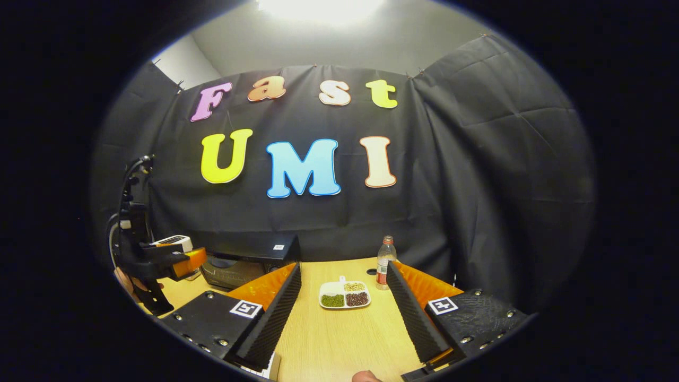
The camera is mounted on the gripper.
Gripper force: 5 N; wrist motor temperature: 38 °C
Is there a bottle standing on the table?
Yes, a bottle is standing near the right-hand gripper finger.
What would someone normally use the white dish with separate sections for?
Keeping different foods apart
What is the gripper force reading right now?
5 N
I want to know how far the point @ (249, 255) is from the camera. (Unit: centimeters) Round it.
38 centimetres
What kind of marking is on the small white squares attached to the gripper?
Black-and-white square tag patterns
Where along the depth axis is point (322, 208), counting from the camera, in centimeters? Round it.
77 centimetres
What's the distance from my viewpoint to point (276, 112), in centimeters? Round it.
76 centimetres
